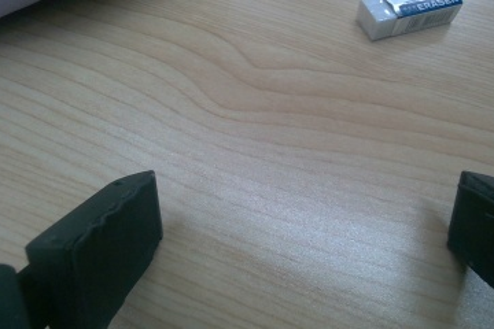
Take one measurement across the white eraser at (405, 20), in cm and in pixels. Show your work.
Real size ≈ 4.5 cm
Endpoints: (357, 20), (452, 20)
Size in pixels = 452 - 357 = 95 px
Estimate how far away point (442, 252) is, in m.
0.094
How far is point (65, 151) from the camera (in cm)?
11.1
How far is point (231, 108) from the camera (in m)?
0.119
